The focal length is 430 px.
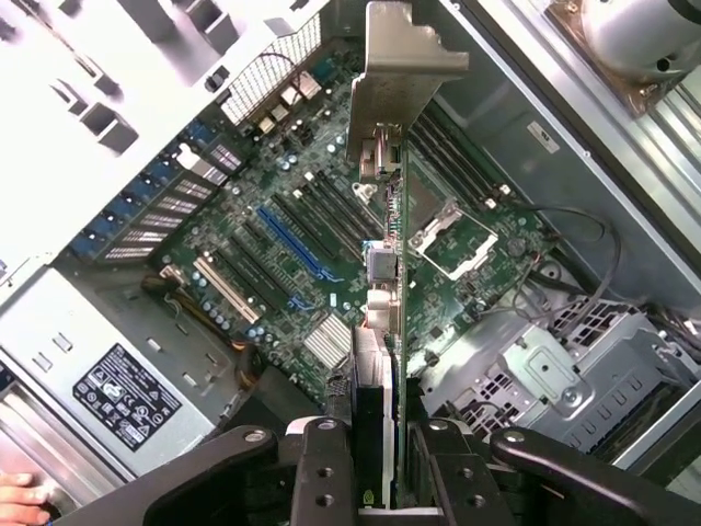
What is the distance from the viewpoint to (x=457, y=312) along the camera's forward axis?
457 millimetres

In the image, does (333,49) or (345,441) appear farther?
(333,49)

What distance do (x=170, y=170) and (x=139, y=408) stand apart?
178 mm

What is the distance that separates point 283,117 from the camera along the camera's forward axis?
42.4cm

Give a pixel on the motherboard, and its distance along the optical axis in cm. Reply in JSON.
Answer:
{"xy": [275, 186], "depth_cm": 44.4}

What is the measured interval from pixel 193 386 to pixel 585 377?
1.103 ft

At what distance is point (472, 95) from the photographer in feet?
1.251

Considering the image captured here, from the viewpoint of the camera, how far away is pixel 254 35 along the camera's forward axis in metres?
0.291

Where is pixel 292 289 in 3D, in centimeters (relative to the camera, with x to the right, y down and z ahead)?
(-5.9, 2.2, 44.9)

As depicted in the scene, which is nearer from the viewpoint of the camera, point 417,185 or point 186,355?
point 186,355

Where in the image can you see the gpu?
(386, 330)

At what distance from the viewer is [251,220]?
17.47 inches

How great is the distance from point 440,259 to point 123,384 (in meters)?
0.311

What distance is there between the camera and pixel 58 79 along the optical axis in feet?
1.410

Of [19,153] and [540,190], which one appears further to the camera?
[19,153]

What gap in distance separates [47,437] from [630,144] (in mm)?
735

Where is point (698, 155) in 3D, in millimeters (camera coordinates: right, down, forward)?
(403, -131, 493)

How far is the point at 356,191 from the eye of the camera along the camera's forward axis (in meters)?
0.445

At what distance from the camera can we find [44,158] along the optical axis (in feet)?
1.487
